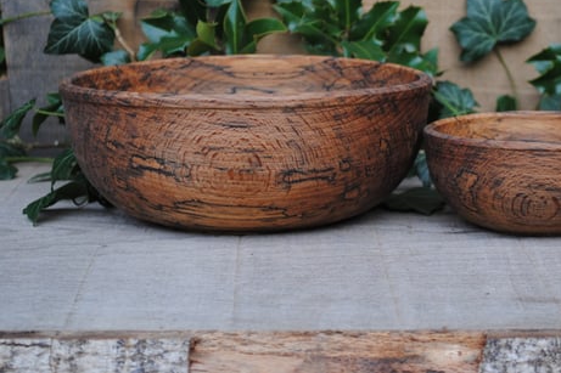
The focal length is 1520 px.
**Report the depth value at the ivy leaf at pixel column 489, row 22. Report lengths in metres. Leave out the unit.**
1.23

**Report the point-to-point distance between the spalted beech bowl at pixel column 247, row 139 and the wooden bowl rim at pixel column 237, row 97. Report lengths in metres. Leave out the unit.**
0.03

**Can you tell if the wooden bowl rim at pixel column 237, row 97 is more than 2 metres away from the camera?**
no

